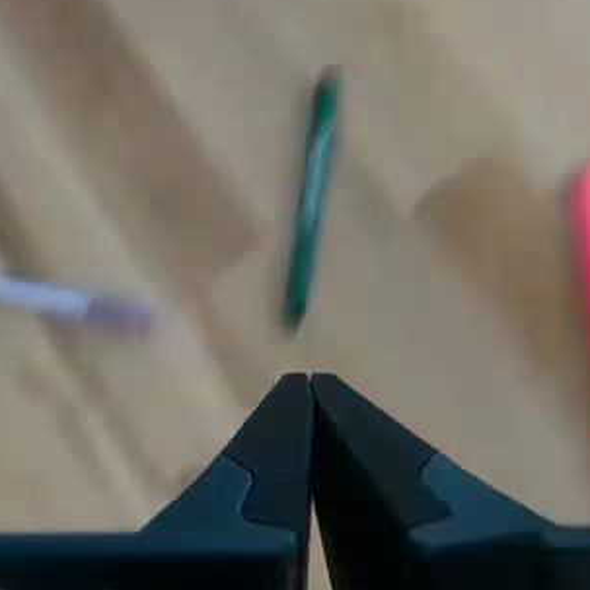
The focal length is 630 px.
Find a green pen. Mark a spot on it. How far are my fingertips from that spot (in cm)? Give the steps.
Where the fingertips would meet: at (317, 398), depth ~ 10.9 cm
Green pen: at (324, 131), depth ~ 22.0 cm
Forward = object depth - fingertip depth = 22.0 - 10.9 = 11.1 cm
Right of the fingertips ~ 1.3 cm
Down from the fingertips ~ -7.4 cm
Distance = sqrt(forward**2 + right**2 + down**2) = sqrt(11.1**2 + 1.3**2 + (-7.4)**2) = 13.4 cm
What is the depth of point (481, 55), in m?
0.215
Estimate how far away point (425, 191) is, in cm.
21.5
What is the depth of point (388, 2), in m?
0.221
